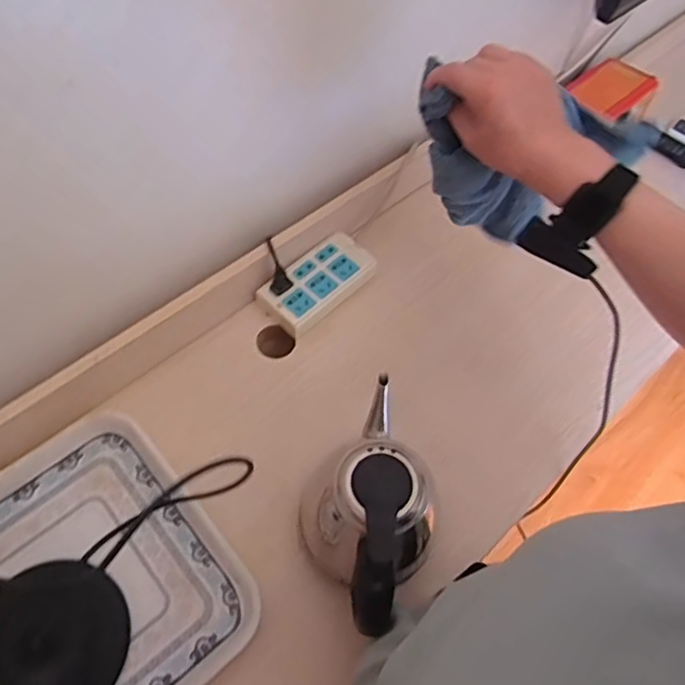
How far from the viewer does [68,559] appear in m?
0.594

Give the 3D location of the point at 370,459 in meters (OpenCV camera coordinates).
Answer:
(0.025, 0.105, 0.522)

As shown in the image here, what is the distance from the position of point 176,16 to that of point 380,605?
2.294 feet

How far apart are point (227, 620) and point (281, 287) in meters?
0.382

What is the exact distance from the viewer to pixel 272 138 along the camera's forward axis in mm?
816

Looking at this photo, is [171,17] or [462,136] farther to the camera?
[171,17]

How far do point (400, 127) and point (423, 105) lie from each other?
293 millimetres

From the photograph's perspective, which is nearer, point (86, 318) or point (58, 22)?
point (58, 22)

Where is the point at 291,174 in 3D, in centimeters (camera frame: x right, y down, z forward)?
(-7.4, -24.6, 84.9)

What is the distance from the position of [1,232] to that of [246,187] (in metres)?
0.348

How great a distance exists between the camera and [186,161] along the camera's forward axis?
2.718ft

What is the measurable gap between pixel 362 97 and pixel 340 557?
1.865 feet

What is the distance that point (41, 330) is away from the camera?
2.839ft

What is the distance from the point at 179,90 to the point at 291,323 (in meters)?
0.349

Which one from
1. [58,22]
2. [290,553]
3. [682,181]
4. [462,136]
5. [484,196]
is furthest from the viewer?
[682,181]

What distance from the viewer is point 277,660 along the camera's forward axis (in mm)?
584

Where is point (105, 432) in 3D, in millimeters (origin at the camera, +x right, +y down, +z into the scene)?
(-270, 103, 664)

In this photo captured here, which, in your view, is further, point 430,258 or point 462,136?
point 430,258

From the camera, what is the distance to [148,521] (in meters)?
0.617

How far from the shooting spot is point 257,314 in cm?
75.1

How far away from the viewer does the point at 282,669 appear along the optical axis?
0.580 meters

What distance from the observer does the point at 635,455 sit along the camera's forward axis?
142.6 cm

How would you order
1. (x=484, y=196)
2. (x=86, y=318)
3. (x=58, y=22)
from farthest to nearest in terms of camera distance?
(x=86, y=318)
(x=58, y=22)
(x=484, y=196)
